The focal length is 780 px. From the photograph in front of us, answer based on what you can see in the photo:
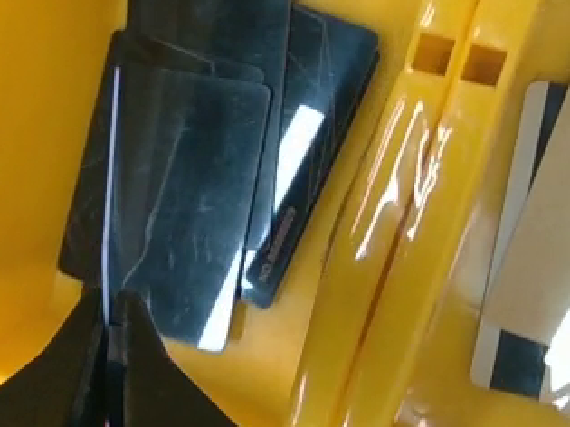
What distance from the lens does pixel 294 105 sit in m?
0.236

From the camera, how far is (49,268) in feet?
0.855

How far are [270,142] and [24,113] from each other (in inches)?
2.91

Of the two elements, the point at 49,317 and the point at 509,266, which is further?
the point at 49,317

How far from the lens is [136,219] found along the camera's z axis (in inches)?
9.87

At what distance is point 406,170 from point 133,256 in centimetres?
12.2

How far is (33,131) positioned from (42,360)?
136mm

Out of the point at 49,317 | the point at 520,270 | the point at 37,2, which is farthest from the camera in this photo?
the point at 49,317

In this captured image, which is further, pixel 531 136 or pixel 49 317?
pixel 49 317

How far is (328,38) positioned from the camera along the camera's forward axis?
0.230 metres

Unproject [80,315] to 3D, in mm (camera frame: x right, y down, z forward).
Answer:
(-33, 17, 123)

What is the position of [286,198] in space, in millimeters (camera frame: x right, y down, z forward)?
(0, -5, 238)

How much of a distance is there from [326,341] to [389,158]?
40mm

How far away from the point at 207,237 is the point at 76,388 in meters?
0.158

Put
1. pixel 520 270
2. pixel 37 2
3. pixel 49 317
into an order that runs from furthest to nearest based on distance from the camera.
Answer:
1. pixel 49 317
2. pixel 520 270
3. pixel 37 2

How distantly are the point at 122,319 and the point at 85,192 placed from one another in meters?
0.142

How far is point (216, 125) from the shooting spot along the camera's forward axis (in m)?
0.241

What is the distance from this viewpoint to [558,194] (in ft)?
0.723

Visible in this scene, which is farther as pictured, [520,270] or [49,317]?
[49,317]

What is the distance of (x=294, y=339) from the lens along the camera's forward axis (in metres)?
0.247

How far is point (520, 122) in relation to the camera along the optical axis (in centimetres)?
22.1

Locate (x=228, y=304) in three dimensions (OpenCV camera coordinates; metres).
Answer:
(-0.019, 0.029, 0.247)

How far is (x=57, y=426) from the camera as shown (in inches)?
3.18
